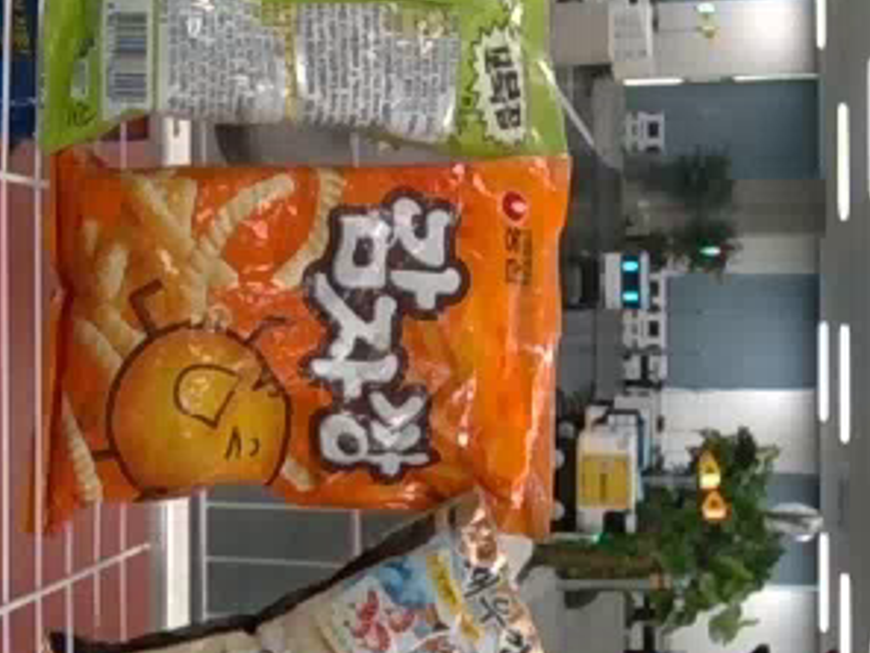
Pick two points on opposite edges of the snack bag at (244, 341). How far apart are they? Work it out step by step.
Actual size ≈ 21.1 cm
Opposite edges: (51, 338), (554, 348)
Size in the image = √((554 − 51)² + (348 − 338)²) = 503 px
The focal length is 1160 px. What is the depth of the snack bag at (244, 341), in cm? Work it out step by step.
Depth = focal length × actual size ÷ size in the image = 1160 × 21.1 ÷ 503 = 48.7 cm
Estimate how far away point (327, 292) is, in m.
0.474
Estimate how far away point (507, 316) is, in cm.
49.8
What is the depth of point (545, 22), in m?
0.541
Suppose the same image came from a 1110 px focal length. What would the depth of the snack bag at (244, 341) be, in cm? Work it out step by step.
Depth = focal length × actual size ÷ size in the image = 1110 × 21.1 ÷ 503 = 46.6 cm
